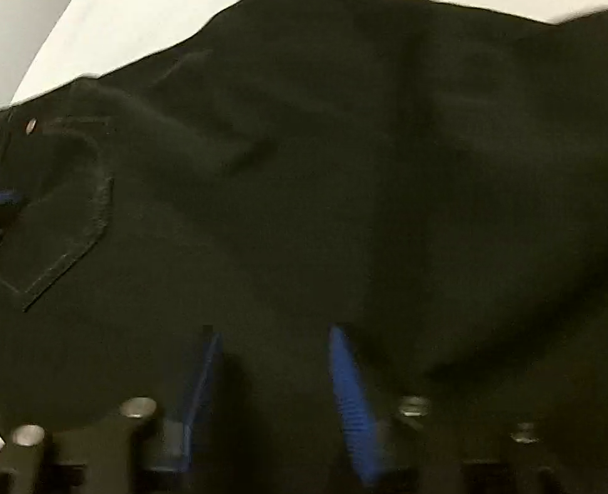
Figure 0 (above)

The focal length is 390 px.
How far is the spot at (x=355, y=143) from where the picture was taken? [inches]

Around 5.8 inches

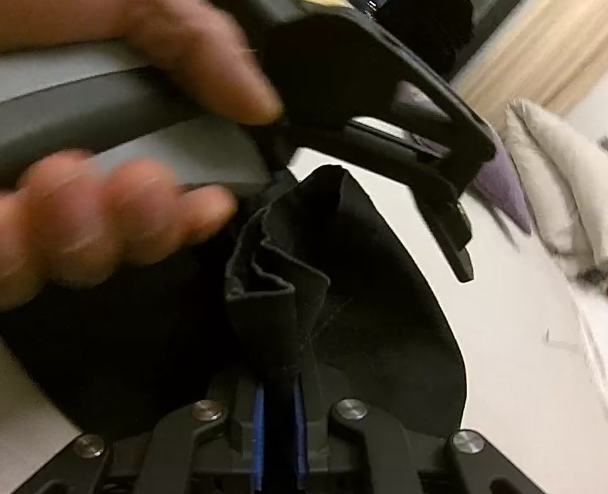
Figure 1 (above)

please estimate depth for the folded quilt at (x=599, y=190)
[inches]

Around 49.3 inches

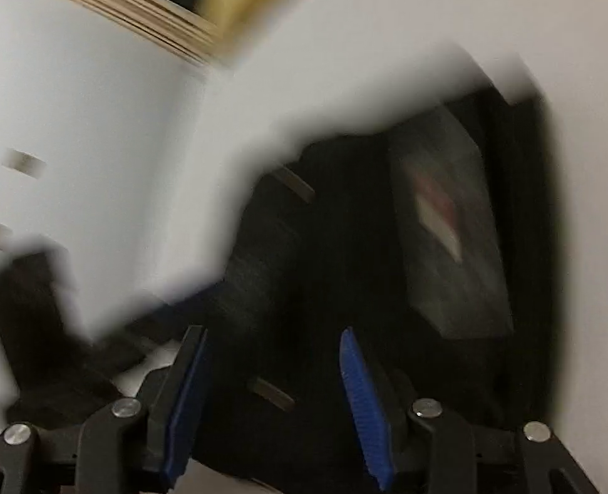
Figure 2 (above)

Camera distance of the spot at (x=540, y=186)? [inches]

Around 7.1 inches

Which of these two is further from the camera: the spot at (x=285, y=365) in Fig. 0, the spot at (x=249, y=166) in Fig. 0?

The spot at (x=249, y=166) in Fig. 0

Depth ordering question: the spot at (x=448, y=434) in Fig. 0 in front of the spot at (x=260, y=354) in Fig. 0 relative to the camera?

Yes

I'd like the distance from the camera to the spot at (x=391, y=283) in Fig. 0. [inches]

Around 4.9 inches

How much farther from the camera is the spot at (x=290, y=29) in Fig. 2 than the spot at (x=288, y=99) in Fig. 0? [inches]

14.8 inches

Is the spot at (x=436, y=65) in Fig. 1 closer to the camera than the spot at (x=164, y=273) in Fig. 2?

No

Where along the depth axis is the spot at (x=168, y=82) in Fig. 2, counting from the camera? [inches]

Around 90.5 inches

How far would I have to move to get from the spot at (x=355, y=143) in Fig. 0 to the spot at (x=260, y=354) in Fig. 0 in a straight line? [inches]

Around 3.4 inches

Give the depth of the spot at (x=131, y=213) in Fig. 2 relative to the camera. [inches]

Around 67.0 inches

